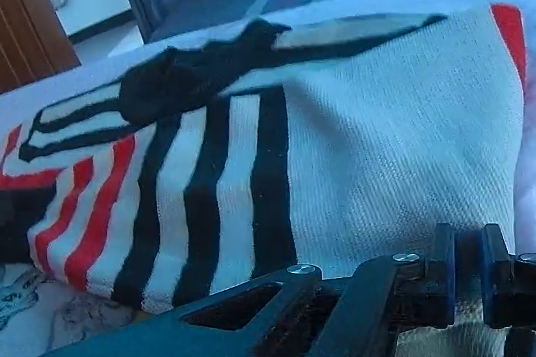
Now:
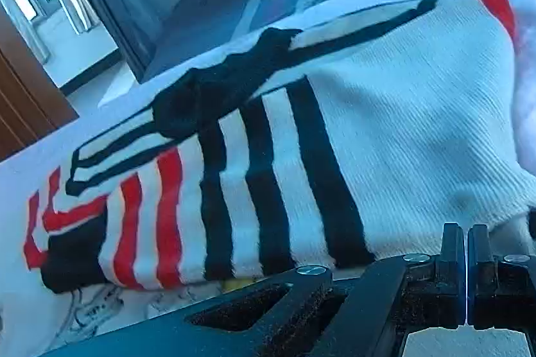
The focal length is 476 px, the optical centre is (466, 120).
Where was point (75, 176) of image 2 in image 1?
[31, 140]
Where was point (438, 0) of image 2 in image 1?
[445, 20]
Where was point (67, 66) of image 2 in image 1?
[81, 14]
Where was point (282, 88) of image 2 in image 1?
[255, 92]
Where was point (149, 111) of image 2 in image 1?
[116, 86]
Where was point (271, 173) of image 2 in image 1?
[213, 193]
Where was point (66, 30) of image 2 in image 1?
out of view
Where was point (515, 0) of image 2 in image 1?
out of view
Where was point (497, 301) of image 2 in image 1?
on the gripper
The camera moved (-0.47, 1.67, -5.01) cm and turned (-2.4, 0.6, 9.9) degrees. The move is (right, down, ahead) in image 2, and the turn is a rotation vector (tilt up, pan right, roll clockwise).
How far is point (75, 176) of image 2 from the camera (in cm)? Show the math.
Match in image 1: (31, 140)
Lens distortion: too large to triangulate
Depth: about 33.4 cm
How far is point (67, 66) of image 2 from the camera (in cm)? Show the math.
Match in image 1: (81, 14)
Lens distortion: too large to triangulate
Depth: about 273.2 cm
